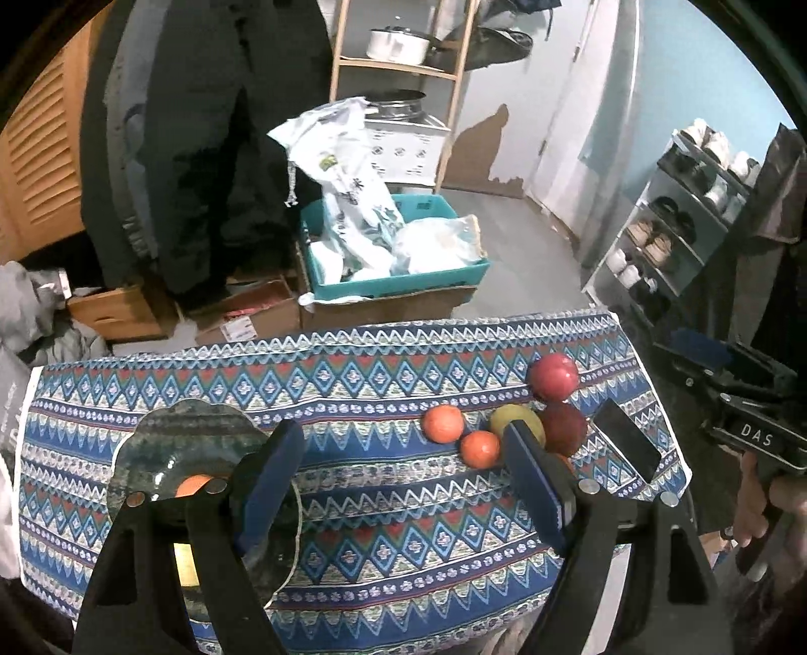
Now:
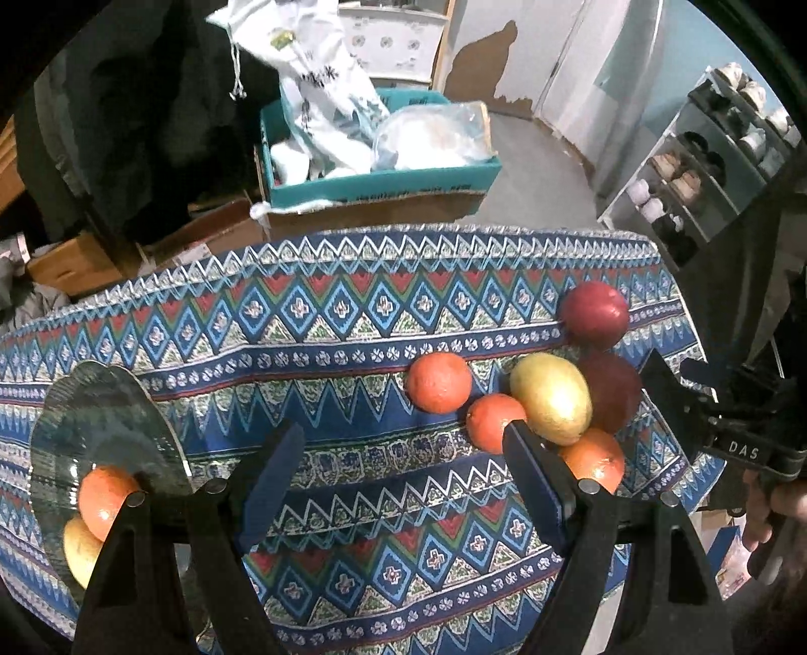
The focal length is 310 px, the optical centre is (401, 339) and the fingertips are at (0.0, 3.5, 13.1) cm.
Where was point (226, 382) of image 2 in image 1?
[306, 421]
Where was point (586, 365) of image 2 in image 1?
[546, 414]
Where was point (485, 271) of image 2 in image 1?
[474, 352]
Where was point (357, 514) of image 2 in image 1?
[392, 505]
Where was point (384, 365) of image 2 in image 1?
[407, 414]
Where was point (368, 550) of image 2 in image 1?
[399, 529]
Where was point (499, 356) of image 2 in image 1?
[483, 409]
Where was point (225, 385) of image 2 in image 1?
[305, 423]
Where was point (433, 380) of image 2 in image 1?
[439, 423]
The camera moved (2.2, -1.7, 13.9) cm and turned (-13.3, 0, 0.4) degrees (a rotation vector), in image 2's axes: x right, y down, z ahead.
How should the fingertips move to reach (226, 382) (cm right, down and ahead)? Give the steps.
Same point in image 1: (306, 421)
Lens distortion: too large to triangulate
Estimated depth ≈ 20.0 cm
Right of the camera ≈ -12.8 cm
Down from the camera ≈ 3.1 cm
From the fingertips = (right, down, depth) − fingertips = (-12.8, 3.1, 20.0) − (0.0, 3.5, 13.1) = (-12.8, -0.4, 6.9) cm
Would the fingertips close on that exact spot? no
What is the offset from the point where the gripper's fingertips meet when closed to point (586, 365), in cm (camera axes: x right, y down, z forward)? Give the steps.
Same point in image 1: (546, 414)
Lens distortion: too large to triangulate
Estimated depth ≈ 24.2 cm
Right of the camera ≈ 16.7 cm
Down from the camera ≈ 2.3 cm
From the fingertips = (right, down, depth) − fingertips = (16.7, 2.3, 24.2) − (0.0, 3.5, 13.1) = (16.7, -1.2, 11.1) cm
Would the fingertips close on that exact spot? no
